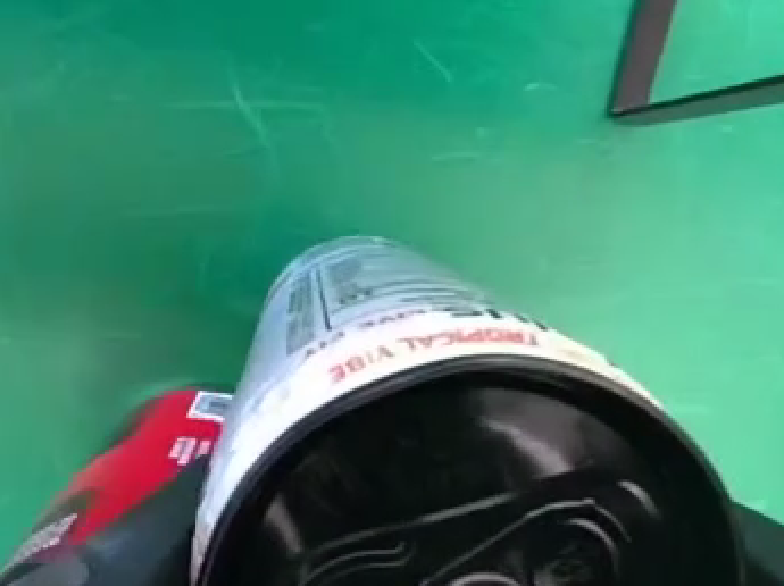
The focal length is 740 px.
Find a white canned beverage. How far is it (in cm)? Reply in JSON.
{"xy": [466, 578], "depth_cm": 7.6}
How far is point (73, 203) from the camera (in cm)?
20.5
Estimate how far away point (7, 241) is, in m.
0.206
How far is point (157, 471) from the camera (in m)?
0.153
